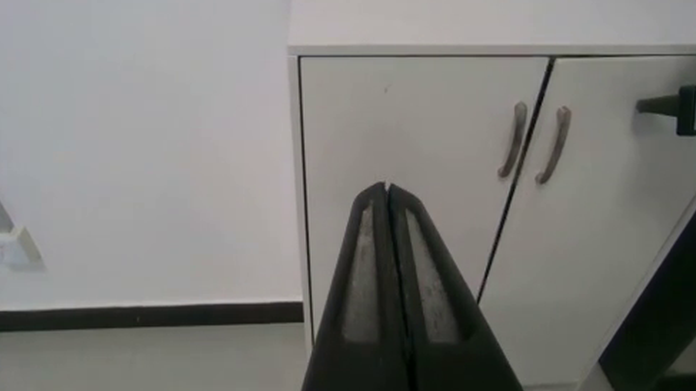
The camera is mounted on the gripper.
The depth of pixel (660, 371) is 850 mm.
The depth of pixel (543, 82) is 499 mm.
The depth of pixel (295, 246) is 992 mm.
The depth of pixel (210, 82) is 759 mm.
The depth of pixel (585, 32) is 497 mm.
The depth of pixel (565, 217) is 613 mm.
